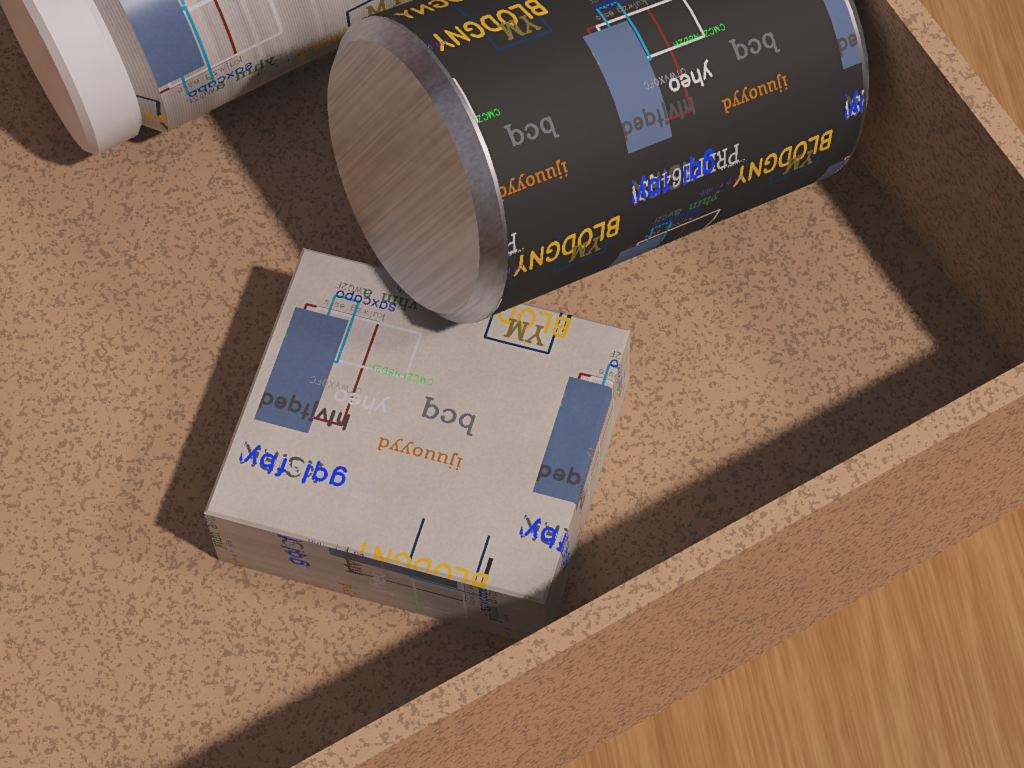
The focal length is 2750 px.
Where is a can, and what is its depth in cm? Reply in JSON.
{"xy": [580, 131], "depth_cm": 60.7}
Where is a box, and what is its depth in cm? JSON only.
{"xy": [420, 449], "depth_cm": 63.9}
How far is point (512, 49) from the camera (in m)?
0.61
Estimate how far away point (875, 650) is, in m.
0.65
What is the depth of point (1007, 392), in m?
0.59
